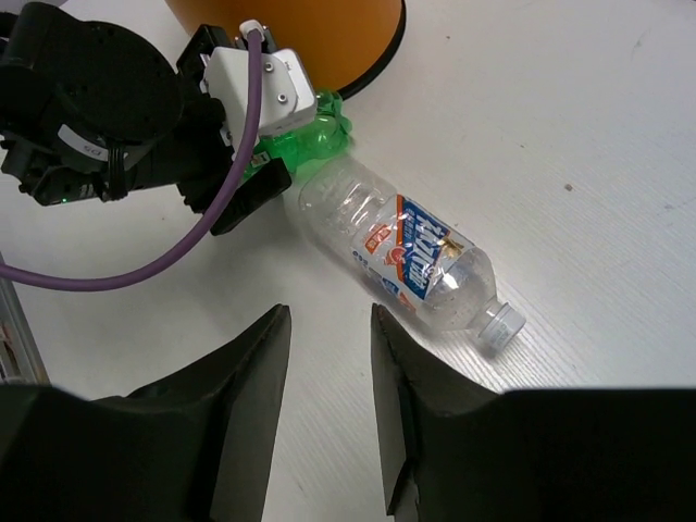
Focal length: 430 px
### So is the blue-white label at (408, 261) further from the camera than 40 cm, would you say? Return a boolean.
false

### Need to know if the spot at (574, 271) is further from the camera than the spot at (673, 21). Return a boolean.
false

### Looking at this photo, is the spot at (128, 62) or the spot at (585, 169) farther from where the picture was taken?
The spot at (585, 169), by depth.

### How far are the spot at (195, 38) and the blue-white label at (408, 261) from each other?
I'd say 22.0 cm.

